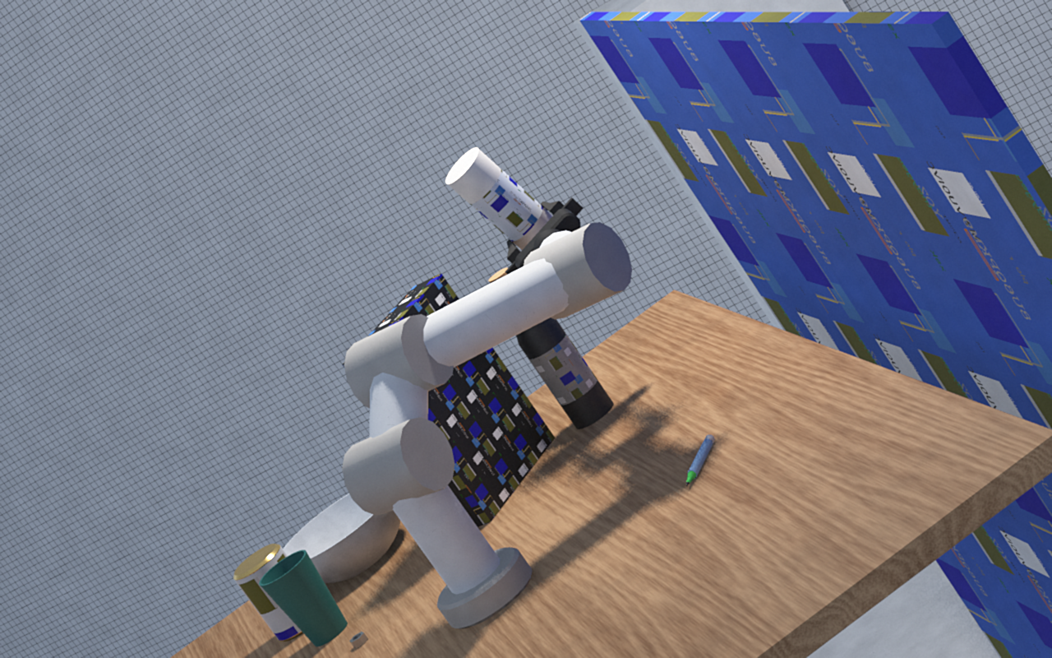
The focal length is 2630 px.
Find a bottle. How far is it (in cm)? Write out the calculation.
Position in the image: (497, 197)
Opposite edges: (458, 162), (537, 232)
Span in the image = √((537 - 458)² + (232 - 162)²) = 106 px
Real span ≈ 13.5 cm
Depth = focal length × real span / span in the image = 2630 × 13.5 / 106 = 335.0 cm
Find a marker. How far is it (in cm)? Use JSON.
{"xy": [700, 458], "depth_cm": 304.7}
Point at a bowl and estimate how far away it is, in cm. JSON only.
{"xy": [352, 548], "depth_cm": 344.4}
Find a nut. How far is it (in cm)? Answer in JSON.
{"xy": [358, 640], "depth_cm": 322.5}
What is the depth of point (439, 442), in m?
3.033
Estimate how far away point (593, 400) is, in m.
3.455
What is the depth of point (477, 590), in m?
3.027
